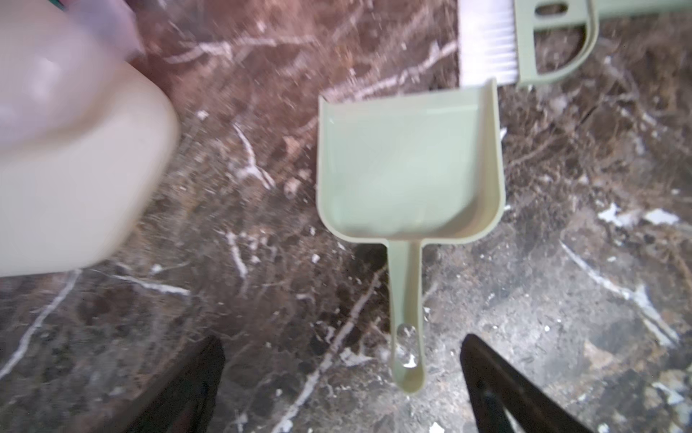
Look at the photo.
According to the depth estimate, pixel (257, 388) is 183 mm from the camera.
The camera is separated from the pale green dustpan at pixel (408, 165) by 187 mm.
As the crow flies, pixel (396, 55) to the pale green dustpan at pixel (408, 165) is 92 mm.
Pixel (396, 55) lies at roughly 205 mm from the camera.
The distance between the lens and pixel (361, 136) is 199 mm.
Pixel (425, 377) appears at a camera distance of 156 mm.
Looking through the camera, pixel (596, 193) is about 157 mm away.
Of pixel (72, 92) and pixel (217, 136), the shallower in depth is pixel (72, 92).
